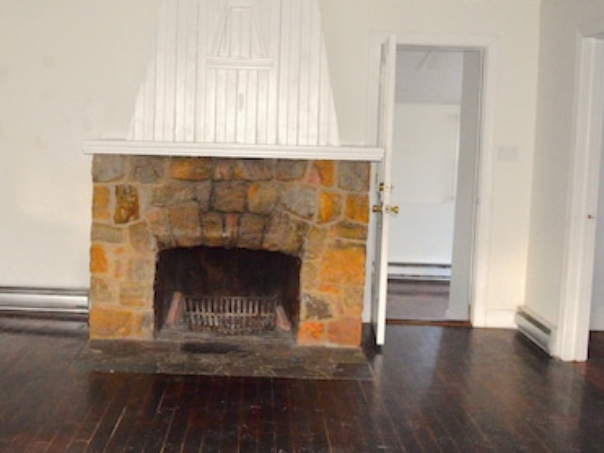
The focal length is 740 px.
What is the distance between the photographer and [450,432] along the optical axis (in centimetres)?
348

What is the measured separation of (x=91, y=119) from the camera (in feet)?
16.4

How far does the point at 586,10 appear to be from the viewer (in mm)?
4468

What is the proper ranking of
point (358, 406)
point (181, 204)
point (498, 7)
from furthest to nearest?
point (498, 7) > point (181, 204) > point (358, 406)

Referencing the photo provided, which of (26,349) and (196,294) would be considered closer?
(26,349)

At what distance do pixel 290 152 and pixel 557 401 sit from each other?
6.22ft

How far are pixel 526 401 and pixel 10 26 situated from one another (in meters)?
3.97

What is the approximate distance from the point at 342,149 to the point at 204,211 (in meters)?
0.90

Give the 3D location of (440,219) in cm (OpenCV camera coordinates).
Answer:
(138, -8, 765)

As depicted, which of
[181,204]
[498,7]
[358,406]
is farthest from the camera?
[498,7]

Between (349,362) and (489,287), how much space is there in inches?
58.4

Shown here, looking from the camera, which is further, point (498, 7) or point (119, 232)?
point (498, 7)

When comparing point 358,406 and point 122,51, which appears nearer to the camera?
point 358,406

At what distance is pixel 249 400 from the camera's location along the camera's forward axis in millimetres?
3716

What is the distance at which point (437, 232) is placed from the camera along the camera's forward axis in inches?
302

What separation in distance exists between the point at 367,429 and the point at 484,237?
2.24 metres

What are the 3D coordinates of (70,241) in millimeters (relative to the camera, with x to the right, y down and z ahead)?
(-1632, 111, 5107)

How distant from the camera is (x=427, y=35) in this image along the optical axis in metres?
5.13

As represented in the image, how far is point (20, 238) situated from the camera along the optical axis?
5073 mm

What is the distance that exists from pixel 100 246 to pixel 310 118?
4.84 feet

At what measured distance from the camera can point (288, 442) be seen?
3.25 meters

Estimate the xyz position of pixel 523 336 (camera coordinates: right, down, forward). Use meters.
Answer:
(1.46, 0.73, 5.15)

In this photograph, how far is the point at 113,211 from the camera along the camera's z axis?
4.37m
